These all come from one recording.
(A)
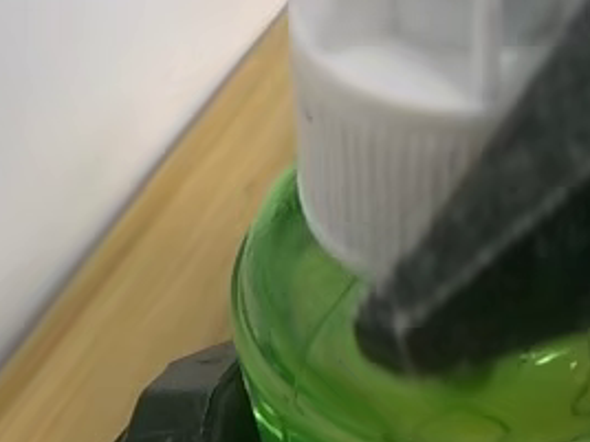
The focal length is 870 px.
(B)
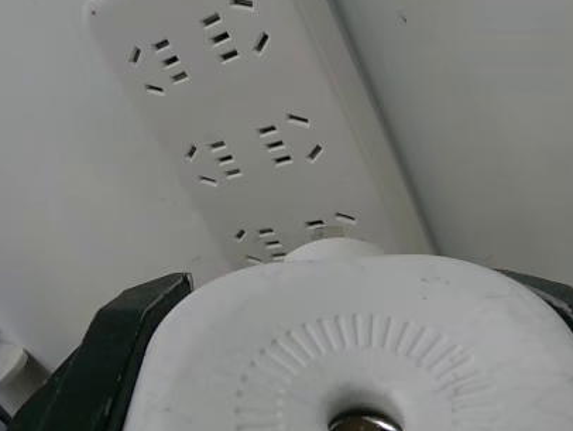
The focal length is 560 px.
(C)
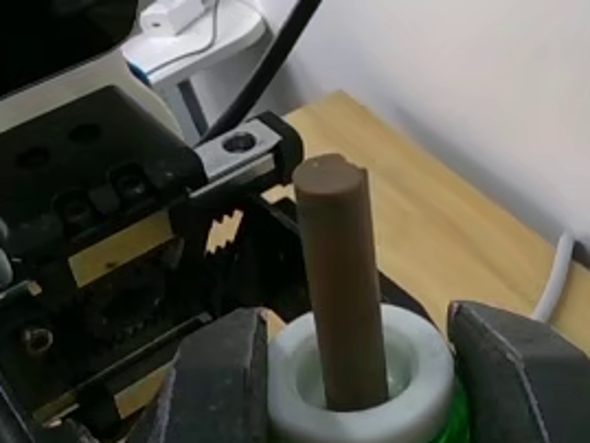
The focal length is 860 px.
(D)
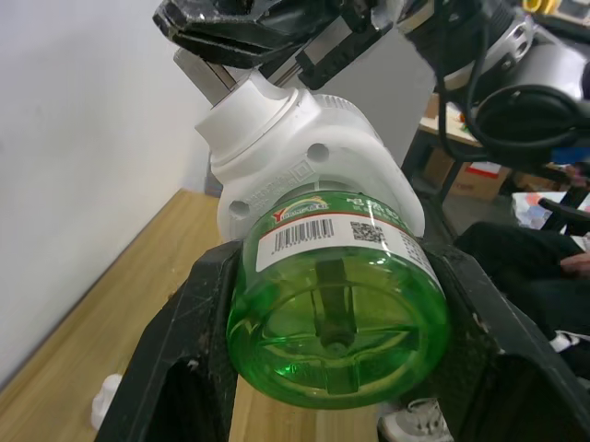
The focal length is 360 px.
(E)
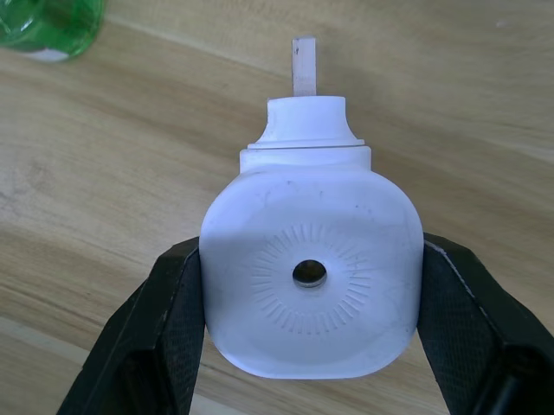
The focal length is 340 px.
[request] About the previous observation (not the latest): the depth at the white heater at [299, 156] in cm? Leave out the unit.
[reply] 9.3
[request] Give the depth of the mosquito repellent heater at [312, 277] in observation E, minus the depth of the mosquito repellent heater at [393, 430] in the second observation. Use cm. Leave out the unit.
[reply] 2.2
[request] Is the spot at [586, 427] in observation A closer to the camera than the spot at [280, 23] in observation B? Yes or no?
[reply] yes
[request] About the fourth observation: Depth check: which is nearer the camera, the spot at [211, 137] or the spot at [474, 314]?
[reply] spot at [474, 314]
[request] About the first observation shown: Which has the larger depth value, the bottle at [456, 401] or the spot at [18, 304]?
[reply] spot at [18, 304]
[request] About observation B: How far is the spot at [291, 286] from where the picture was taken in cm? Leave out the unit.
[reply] 7.8
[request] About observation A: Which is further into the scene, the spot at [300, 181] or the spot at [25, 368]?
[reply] spot at [25, 368]
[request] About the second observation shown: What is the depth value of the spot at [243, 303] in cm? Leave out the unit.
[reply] 7.5
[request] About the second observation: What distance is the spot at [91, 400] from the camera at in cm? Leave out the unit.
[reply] 6.4
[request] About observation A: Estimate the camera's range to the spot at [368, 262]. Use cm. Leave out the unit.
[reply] 6.2
